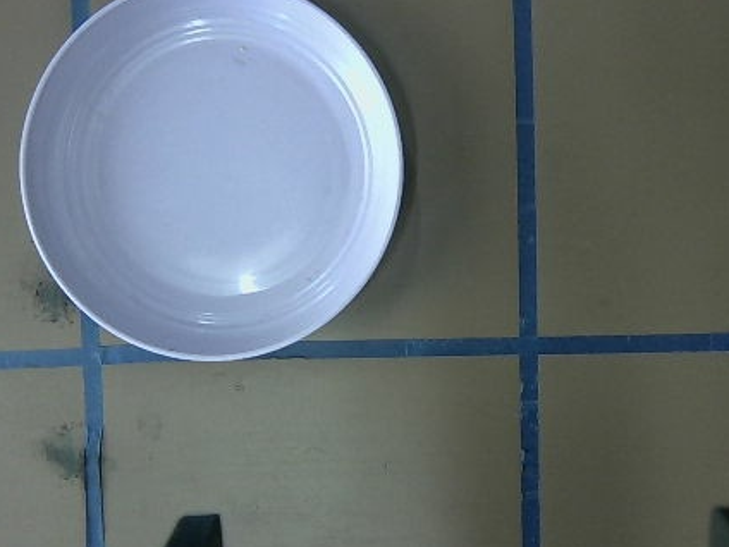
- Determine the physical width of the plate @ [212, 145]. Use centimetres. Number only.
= 19.7
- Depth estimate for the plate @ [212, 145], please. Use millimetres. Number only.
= 429
